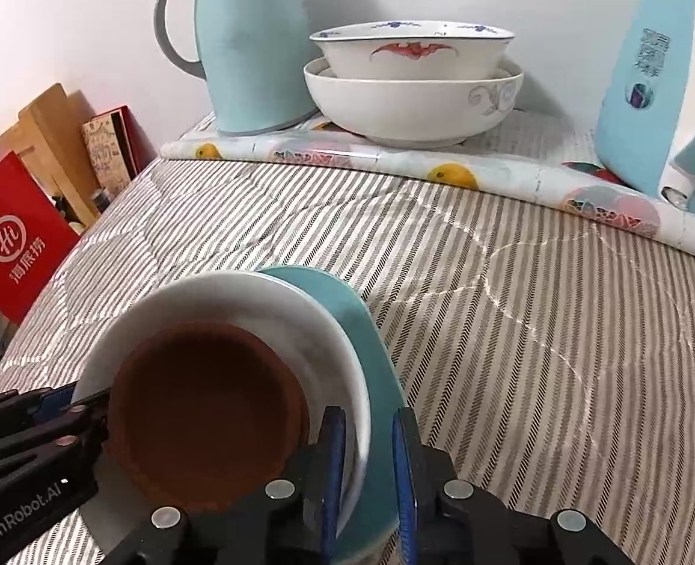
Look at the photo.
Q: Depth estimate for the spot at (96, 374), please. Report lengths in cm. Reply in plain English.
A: The distance from the camera to the spot at (96, 374) is 12.0 centimetres.
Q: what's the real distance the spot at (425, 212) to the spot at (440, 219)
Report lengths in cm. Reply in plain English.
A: The actual distance between the spot at (425, 212) and the spot at (440, 219) is close to 1.4 centimetres.
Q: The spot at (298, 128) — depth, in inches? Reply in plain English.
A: In this image, the depth of the spot at (298, 128) is roughly 15.0 inches.
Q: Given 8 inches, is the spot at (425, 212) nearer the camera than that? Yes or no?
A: No.
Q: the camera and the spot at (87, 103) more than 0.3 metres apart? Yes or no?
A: Yes.
